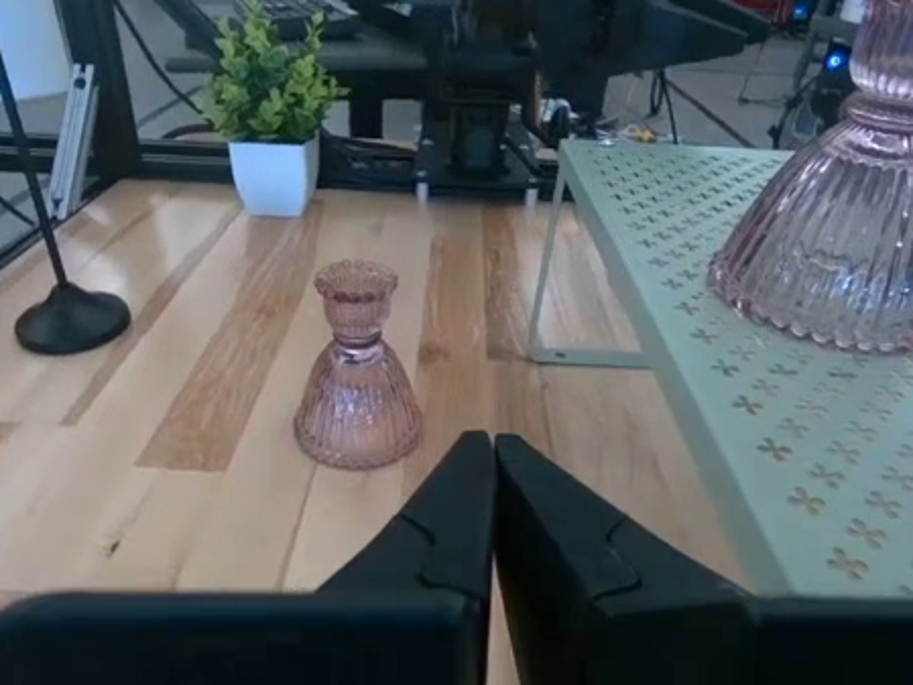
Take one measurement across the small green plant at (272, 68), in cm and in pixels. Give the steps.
Physical size: about 9.2 cm
Edge pixels: (221, 58), (337, 81)
Apparent size = sqrt((337 - 221)^2 + (81 - 58)^2) = 118 px
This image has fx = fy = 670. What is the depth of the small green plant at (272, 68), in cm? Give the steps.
Depth = focal length * physical size / apparent size = 670 * 9.2 / 118 = 52.2 cm
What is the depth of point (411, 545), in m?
0.07
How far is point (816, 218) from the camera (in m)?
0.19
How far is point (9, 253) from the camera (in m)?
0.51
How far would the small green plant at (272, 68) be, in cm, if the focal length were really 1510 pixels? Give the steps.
Depth = focal length * physical size / apparent size = 1510 * 9.2 / 118 = 117.7 cm
